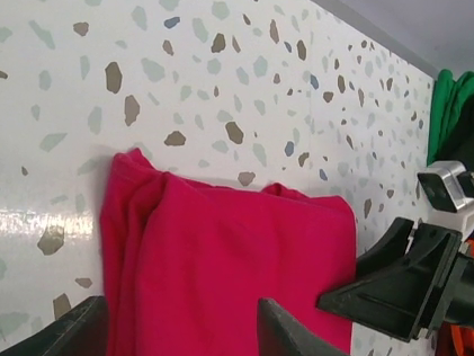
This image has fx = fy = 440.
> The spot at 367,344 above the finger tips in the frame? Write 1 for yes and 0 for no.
0
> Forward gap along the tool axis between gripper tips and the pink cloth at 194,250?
Approximately 0.10 meters
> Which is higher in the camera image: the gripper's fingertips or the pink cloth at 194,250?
The pink cloth at 194,250
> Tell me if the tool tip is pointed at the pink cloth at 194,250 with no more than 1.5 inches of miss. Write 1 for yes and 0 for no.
0
